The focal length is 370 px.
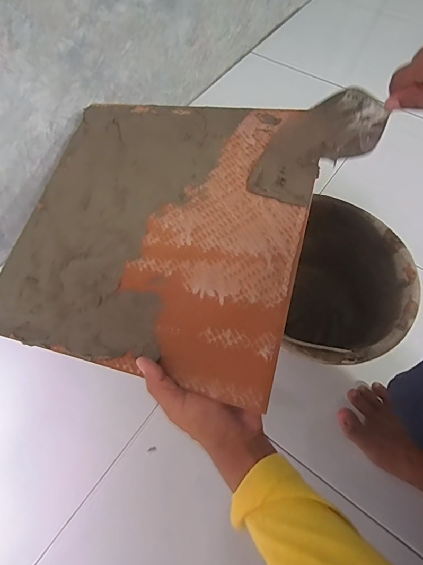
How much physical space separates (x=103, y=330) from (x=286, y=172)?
29.9cm

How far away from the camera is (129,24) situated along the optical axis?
62.7 cm

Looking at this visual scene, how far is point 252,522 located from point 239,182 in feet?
1.207

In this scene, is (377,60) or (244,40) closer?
(244,40)

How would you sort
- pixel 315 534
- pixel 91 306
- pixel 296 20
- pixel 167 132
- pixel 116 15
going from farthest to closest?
pixel 296 20, pixel 116 15, pixel 167 132, pixel 91 306, pixel 315 534

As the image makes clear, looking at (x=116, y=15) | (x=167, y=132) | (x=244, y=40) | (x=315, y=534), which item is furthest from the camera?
(x=244, y=40)

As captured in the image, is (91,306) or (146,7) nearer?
(91,306)

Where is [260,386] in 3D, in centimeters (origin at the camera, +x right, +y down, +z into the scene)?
(4.8, 10.3, 38.2)

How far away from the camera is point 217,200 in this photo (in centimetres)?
47.9

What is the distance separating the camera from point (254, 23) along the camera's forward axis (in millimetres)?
952

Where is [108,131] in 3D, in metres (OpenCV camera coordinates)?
(-0.162, -0.239, 0.571)

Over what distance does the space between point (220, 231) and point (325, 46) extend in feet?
3.947

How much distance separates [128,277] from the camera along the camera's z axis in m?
0.462

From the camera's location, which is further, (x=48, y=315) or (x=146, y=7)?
(x=146, y=7)

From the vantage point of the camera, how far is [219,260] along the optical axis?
0.444 meters

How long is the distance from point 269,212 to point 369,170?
47.2 centimetres

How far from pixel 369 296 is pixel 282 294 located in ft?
0.730

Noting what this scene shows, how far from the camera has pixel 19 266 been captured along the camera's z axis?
501mm

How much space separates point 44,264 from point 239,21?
798 millimetres

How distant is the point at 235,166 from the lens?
1.622 ft

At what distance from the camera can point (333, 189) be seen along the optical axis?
84.5 cm

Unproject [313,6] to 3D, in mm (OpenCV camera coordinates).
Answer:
(335, -910, 1177)

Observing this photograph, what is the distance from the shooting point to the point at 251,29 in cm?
95.5
